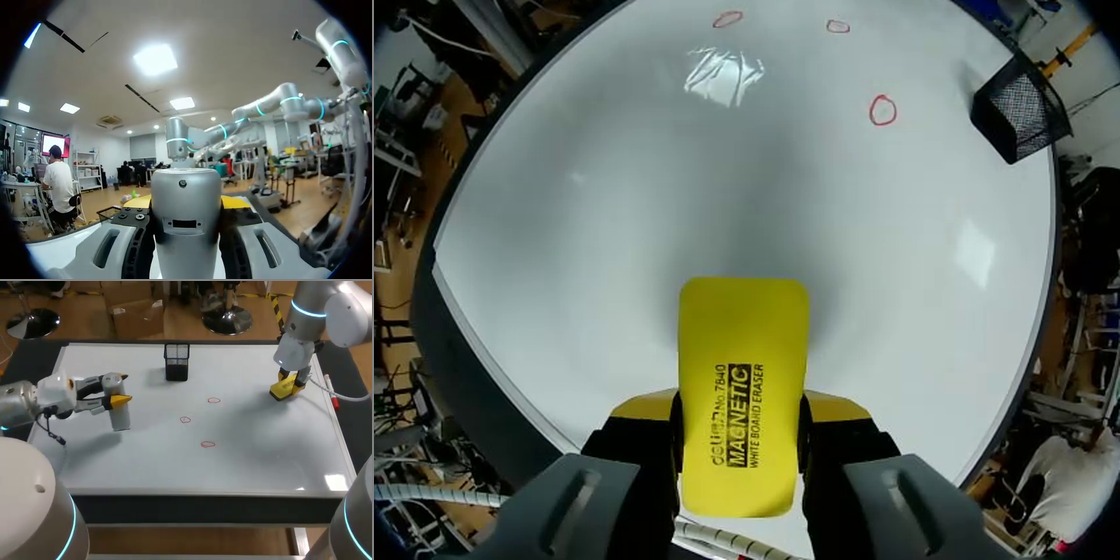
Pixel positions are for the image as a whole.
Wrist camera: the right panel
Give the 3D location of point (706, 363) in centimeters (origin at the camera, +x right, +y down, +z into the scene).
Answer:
(-1.4, 2.9, 9.3)

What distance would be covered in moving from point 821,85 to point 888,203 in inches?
4.20

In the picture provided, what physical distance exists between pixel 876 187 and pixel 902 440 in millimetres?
182

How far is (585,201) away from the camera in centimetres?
16.1

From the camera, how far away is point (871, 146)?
0.555 feet

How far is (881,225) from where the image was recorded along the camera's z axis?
0.165 meters

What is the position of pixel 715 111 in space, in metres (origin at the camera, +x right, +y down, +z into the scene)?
(-0.022, -0.118, 0.168)

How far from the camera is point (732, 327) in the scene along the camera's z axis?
0.316 feet

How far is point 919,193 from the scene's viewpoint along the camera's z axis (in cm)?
16.8

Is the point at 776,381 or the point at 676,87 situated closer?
the point at 776,381

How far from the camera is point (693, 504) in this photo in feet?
0.267

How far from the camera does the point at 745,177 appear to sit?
0.165m

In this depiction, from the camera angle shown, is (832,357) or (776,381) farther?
(832,357)

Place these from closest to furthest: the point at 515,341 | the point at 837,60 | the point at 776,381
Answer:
1. the point at 776,381
2. the point at 515,341
3. the point at 837,60

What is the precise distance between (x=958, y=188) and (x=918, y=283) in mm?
95

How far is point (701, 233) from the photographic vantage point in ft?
0.530

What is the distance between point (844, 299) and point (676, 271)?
0.102m

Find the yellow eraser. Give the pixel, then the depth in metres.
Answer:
[743, 388], 0.091 metres
